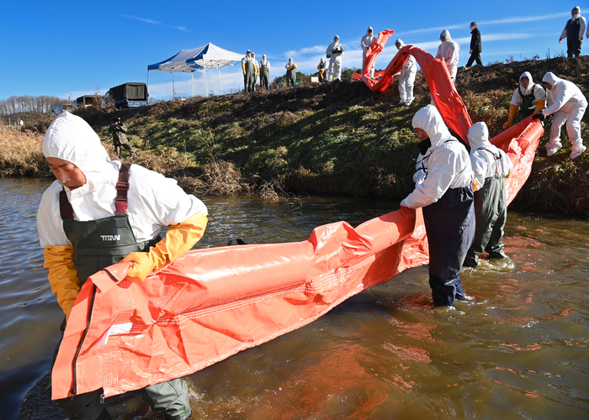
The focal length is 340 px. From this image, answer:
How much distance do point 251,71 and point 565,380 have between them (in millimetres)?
21635

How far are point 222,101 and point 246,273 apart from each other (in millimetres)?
21357

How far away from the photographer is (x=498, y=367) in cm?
302

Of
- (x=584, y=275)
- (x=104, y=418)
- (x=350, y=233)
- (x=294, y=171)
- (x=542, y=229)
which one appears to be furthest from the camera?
(x=294, y=171)

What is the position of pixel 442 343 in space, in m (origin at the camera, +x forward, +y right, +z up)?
(3.43, 1.47, -1.33)

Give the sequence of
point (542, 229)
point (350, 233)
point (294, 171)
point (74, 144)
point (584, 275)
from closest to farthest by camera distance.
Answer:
point (74, 144), point (350, 233), point (584, 275), point (542, 229), point (294, 171)

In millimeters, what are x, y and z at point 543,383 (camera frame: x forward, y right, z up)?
(2803, 2023, -1414)

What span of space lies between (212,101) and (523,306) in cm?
2205

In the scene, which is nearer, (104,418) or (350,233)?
(104,418)

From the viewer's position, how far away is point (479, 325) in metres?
3.70

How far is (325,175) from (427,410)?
9947mm

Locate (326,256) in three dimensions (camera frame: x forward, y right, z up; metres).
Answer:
(3.31, 0.30, -0.45)

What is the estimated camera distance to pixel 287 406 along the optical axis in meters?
2.75

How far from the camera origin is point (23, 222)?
8688 mm

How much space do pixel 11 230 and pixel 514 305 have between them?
9.95 m

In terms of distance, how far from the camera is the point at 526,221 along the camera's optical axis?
773 cm

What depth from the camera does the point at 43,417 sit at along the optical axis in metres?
2.74

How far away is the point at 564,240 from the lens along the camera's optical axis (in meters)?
6.30

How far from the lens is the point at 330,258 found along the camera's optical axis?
3344 millimetres

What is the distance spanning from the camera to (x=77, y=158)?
2.04 meters

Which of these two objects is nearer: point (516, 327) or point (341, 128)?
point (516, 327)

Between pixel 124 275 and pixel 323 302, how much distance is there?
1.98 meters

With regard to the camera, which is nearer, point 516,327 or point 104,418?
point 104,418
